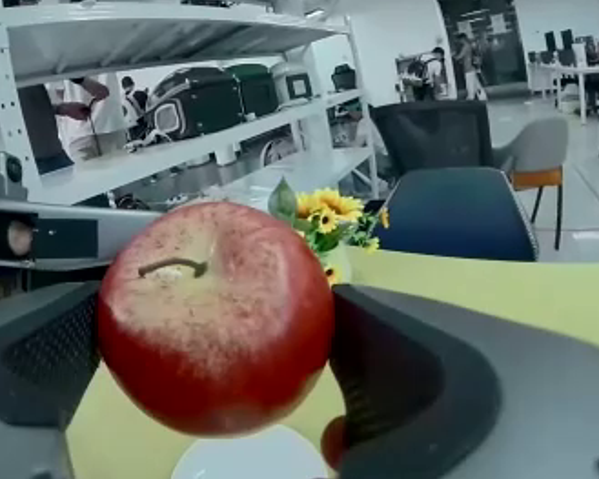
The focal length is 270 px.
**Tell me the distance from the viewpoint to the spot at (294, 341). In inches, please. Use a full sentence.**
The spot at (294, 341) has a depth from the camera of 3.0 inches.

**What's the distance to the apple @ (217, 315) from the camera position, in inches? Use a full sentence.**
Relative to the camera, the apple @ (217, 315) sits at a depth of 2.8 inches.

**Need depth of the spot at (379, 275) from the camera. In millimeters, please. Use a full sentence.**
The spot at (379, 275) is at a depth of 538 millimeters.

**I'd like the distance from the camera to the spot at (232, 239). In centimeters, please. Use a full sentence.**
Measured from the camera, the spot at (232, 239) is 8.4 centimeters away.

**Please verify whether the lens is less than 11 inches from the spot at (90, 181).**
no

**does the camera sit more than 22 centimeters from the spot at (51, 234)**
no

